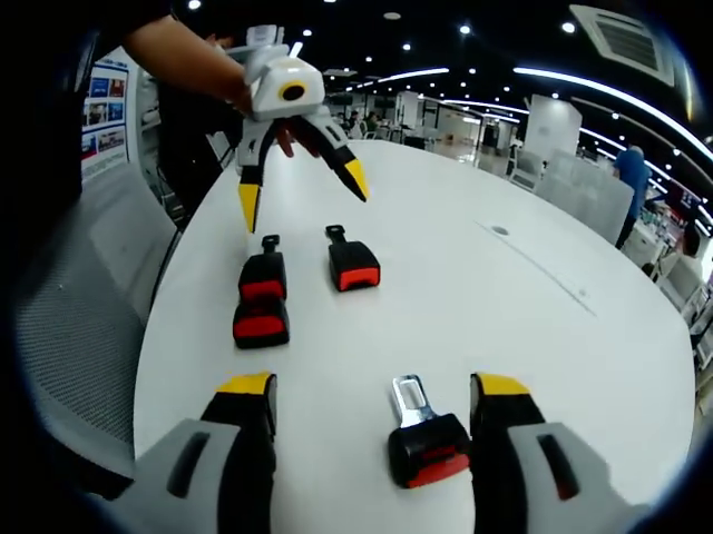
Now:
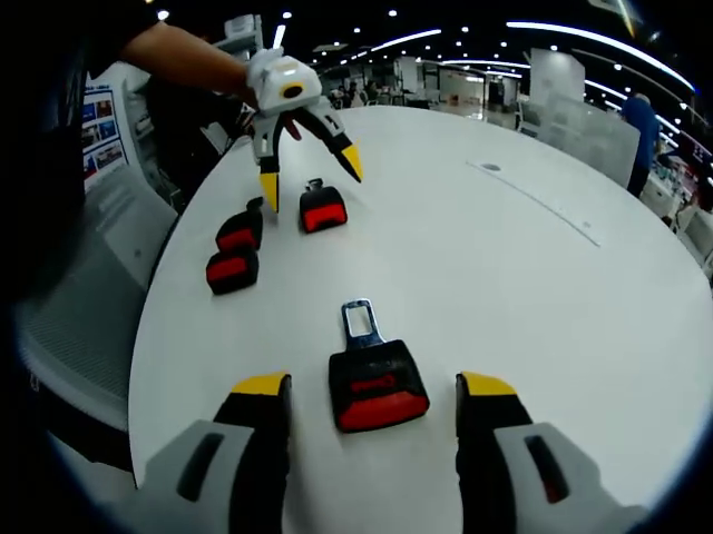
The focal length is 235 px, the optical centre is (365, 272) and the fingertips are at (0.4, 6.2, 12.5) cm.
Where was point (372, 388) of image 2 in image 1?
[436, 457]
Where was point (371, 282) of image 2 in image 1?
[410, 351]
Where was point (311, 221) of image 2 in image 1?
[345, 281]
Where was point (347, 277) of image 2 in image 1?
[386, 347]
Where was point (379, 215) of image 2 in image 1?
[403, 276]
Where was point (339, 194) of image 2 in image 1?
[372, 254]
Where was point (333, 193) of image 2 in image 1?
[366, 252]
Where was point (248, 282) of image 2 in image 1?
[281, 341]
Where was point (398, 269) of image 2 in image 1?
[433, 341]
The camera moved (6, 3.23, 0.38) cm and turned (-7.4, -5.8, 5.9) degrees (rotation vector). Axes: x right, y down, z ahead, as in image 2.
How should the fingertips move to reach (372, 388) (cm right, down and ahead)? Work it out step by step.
In image 1: (436, 457)
Lens distortion: too large to triangulate
Depth ~ 10.2 cm
Right of the camera ~ 0.3 cm
Down from the camera ~ 5.5 cm
From the fingertips = (right, down, depth) - fingertips = (0.3, 5.5, 10.2) - (0.4, 6.2, 12.5) = (-0.1, -0.7, -2.3) cm
If I closed now, would that point be between the fingertips? yes
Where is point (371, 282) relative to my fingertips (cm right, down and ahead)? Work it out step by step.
In image 1: (410, 351)
Lens distortion: small
Without the rotation = (410, 351) rotated by (7.4, 5.8, -5.9) degrees = (440, 314)
Disparity in x = 440 - 371 = 69 px
Pixels from centre = 440 - 365 = 75 px
Depth = (focal length * move right - pixels from centre * move ahead) / disparity = (235 * 6 - 75 * 0.38) / 69 = (1410 - 28.5) / 69 = 1381.5 / 69 = 20.0 cm
Right of the camera = (x - centre x) * depth / focal length = (371 - 365) * 20.0 / 235 = 0.5 cm
Down from the camera = (y - centre y) * depth / focal length = (282 - 272) * 20.0 / 235 = 0.9 cm
From the fingertips = (right, down, depth) - fingertips = (0.5, 0.9, 20.0) - (0.4, 6.2, 12.5) = (0.1, -5.3, 7.5) cm
If I closed now, would that point be between the fingertips? no
